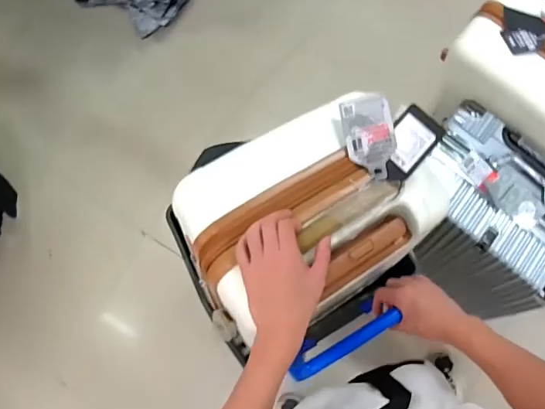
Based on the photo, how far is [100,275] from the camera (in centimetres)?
169.2

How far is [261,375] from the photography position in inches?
18.91

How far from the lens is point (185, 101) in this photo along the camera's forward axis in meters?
1.93

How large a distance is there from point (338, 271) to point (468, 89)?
657 millimetres

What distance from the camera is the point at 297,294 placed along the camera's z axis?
1.733ft

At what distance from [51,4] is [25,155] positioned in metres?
0.83

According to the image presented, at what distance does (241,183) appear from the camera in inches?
25.44

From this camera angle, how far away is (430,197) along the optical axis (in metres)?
0.65

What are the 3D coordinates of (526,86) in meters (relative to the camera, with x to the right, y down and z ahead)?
(0.534, -0.275, 0.902)

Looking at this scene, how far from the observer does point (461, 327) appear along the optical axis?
555 mm

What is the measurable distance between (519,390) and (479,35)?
805mm

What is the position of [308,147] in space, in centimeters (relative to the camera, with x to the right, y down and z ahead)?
(4.9, -7.9, 65.9)

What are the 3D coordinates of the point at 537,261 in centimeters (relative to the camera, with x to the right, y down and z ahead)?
(54.1, 10.1, 86.0)

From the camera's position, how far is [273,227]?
56.2 cm

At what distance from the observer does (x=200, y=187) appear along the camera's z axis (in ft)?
2.14

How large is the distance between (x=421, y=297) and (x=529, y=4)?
0.79m

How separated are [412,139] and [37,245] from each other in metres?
1.70
